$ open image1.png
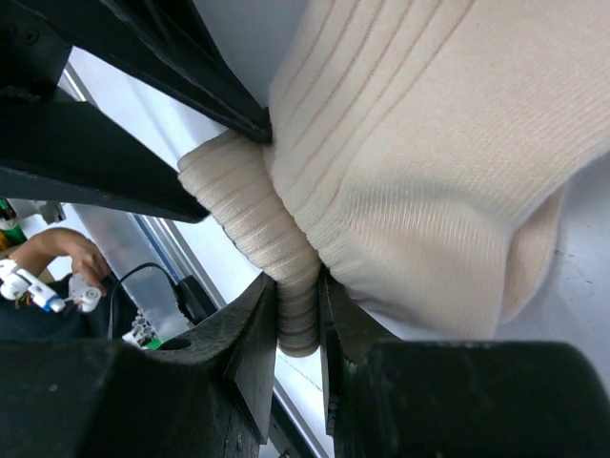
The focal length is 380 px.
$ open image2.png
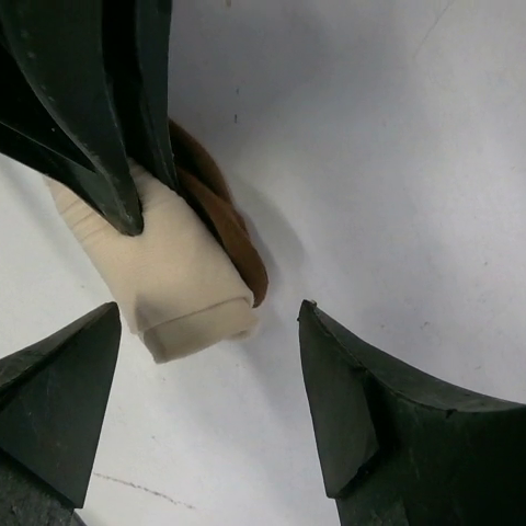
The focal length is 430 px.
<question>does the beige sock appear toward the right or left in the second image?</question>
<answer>left</answer>
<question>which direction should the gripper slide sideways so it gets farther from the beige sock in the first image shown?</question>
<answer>left</answer>
